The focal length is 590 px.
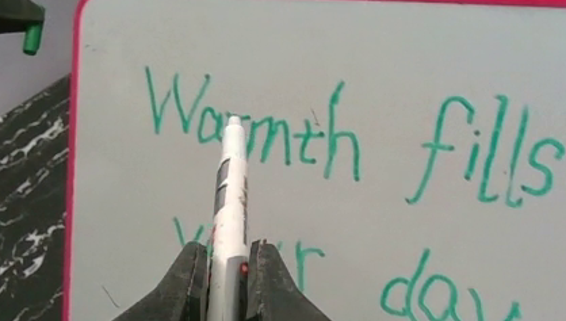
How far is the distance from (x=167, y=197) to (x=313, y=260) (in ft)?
0.337

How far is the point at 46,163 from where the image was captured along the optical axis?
26.41 inches

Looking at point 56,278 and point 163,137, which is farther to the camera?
point 56,278

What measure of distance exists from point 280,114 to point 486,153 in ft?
0.369

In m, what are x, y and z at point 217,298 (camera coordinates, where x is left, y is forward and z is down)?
(0.013, 0.115, 0.027)

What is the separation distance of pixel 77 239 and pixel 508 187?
282 millimetres

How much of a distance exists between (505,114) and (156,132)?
205mm

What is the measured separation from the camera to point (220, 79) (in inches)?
13.75

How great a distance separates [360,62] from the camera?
312 mm

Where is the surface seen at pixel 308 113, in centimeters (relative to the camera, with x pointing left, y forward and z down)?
(-1.3, 32.7, -2.6)

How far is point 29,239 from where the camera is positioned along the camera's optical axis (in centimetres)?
58.5

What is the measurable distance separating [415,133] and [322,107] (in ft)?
0.171

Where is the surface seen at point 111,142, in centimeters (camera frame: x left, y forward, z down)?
(11.4, 38.6, -1.1)

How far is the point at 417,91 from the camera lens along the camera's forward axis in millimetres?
301

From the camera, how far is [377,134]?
311 mm

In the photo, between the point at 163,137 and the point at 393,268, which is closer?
the point at 393,268

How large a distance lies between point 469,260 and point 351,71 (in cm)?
11.5

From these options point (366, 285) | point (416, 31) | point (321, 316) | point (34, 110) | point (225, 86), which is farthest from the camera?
point (34, 110)

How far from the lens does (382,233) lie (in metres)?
0.314

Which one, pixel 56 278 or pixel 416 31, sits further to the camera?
pixel 56 278

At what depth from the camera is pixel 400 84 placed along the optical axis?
304mm

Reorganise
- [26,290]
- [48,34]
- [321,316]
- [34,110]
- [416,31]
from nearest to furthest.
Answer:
[321,316]
[416,31]
[26,290]
[34,110]
[48,34]

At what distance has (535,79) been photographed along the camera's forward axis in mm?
277
